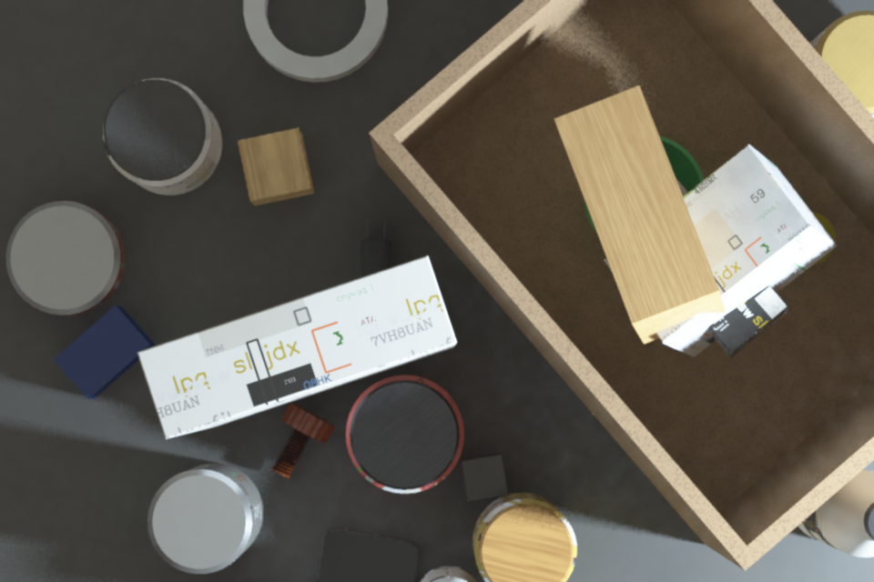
1. So how far away from us is the can at column 66, row 258 in this picture (m)?
1.67 m
2. Can you tell how far the block at column 104, row 352 is from the camera (m)?
1.67 m
3. At what distance from the camera does the jar at column 523, row 541 appear (m)?
1.59 m
4. What is the distance between the camera and the point at column 442, row 54 (m)?
1.71 m
5. Quick one: depth of the point at column 687, row 442 (m)?
1.70 m
6. Can you tell how far the point at column 691, row 77 is from the camera (m)?
1.71 m
